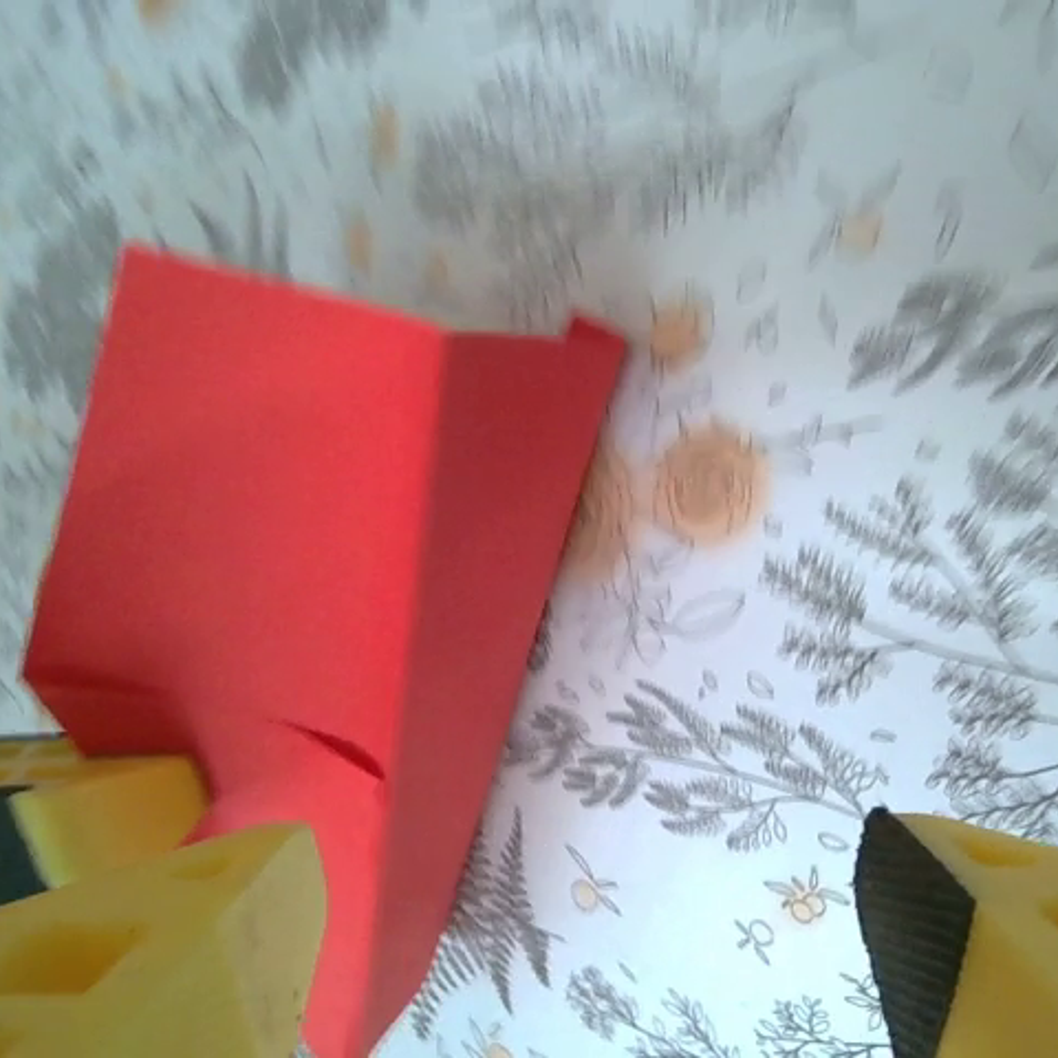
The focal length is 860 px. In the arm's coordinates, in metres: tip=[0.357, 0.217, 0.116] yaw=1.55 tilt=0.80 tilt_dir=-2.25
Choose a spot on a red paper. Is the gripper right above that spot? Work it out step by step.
Red paper: pixel (327, 486)
Where the gripper would land: (921, 703)
Gap right in the picture: about -0.094 m
Gap up in the picture: about 0.047 m
Picture right, in the arm's axes = (cos(yaw), sin(yaw)) = (cos(1.55), sin(1.55)) = (0.021, 1.000)
Picture up, in the arm's axes = (-sin(yaw), cos(yaw)) = (-1.000, 0.021)
Move = gap right * picture right + gap up * picture up = -0.094 * (0.021, 1.000) + 0.047 * (-1.000, 0.021) = (-0.049, -0.093) m
Target = tip + move = (0.357, 0.217) + (-0.049, -0.093) = (0.308, 0.124) m
Distance to move = sqrt((-0.049)^2 + (-0.093)^2) = 0.105 m
Lined up (within 0.02 m)? 0.105 >= 0.02, so no
